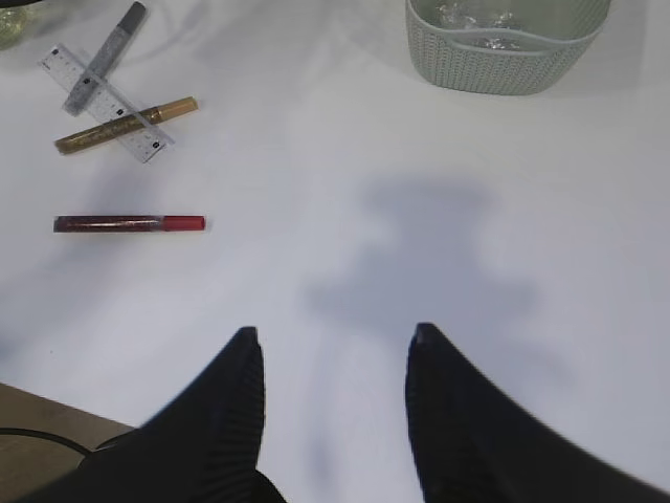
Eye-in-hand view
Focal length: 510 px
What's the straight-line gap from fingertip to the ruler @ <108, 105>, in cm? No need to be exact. 44 cm
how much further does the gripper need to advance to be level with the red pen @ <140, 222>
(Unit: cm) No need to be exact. 31 cm
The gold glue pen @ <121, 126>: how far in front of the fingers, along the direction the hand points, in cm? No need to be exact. 37 cm
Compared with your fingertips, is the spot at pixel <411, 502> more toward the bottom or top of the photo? bottom
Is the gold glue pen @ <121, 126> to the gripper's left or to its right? left
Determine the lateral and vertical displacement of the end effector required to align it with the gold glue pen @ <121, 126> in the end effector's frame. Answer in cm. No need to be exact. left by 18 cm / down by 3 cm
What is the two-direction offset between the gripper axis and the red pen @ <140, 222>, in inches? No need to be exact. left by 6 in / down by 4 in
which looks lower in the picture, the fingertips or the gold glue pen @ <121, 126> the fingertips
